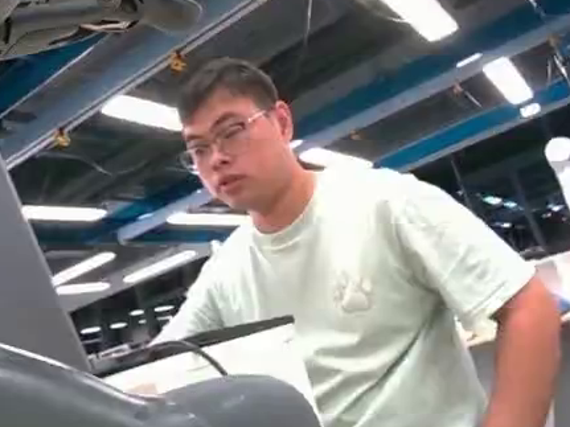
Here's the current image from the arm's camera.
Judging from the image, how far is the spot at (156, 356) from the spot at (295, 258)? Use millimeters.
478
What is the depth value of the spot at (172, 362)? Use millimeters.
521
Find the distance between the spot at (254, 283) and the camera. Use millimeters.
1036
Let me know the depth of the spot at (356, 389). Use millimeters.
906
Work out how far the spot at (476, 298) is from the spot at (254, 283). Use millimeters.
387
